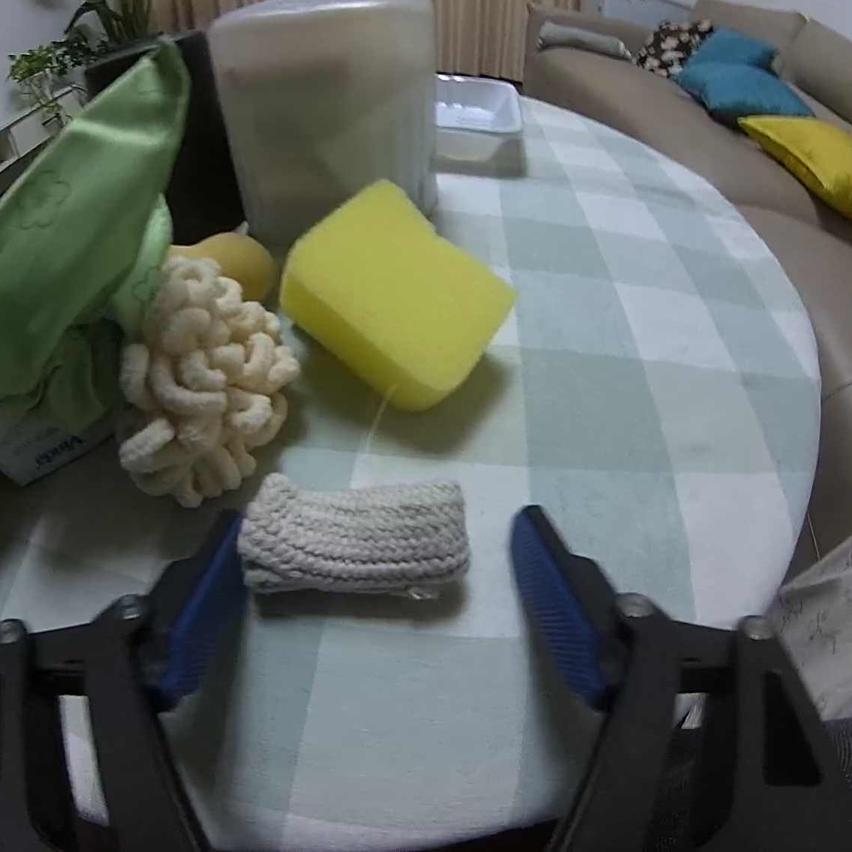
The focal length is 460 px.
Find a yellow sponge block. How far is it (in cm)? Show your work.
Location: (393, 305)
Endpoints: (312, 226), (474, 367)
Size in pixels = sqrt((474 - 312)**2 + (367 - 226)**2) = 215 px
True size ~ 6.5 cm
Depth = focal length * true size / size in pixels = 460 * 6.5 / 215 = 13.9 cm
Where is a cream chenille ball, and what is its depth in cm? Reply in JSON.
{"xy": [206, 372], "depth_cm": 10.4}
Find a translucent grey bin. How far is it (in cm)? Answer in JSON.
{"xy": [326, 102], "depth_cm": 15.2}
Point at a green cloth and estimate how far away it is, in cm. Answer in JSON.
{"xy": [70, 230], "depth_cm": 7.6}
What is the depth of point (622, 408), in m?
0.146
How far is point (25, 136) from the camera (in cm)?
131.0
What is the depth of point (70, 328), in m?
0.095
